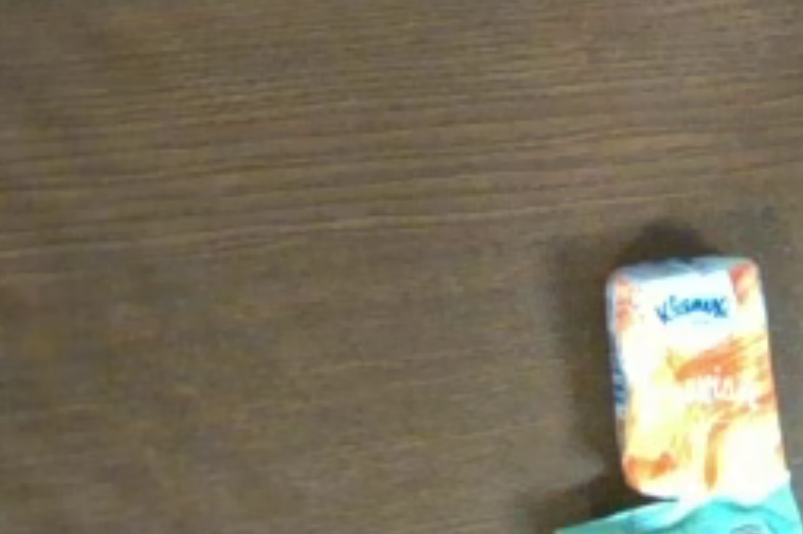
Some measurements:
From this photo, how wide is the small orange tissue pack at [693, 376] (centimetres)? Just about 5.3 cm.
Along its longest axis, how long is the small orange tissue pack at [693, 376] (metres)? Around 0.079 m long.
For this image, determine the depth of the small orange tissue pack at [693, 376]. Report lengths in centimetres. 34.5 cm from the camera.
